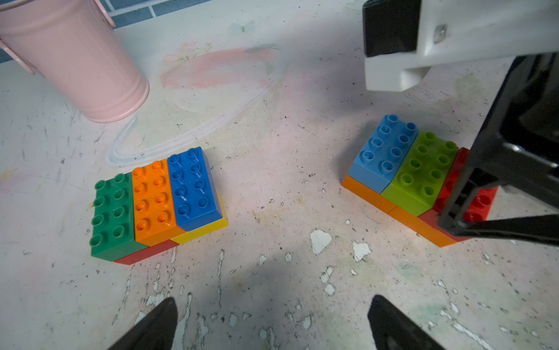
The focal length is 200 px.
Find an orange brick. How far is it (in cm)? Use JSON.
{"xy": [158, 229], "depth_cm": 15.1}
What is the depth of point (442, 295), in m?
0.152
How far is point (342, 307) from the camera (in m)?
0.154
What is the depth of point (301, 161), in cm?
21.1
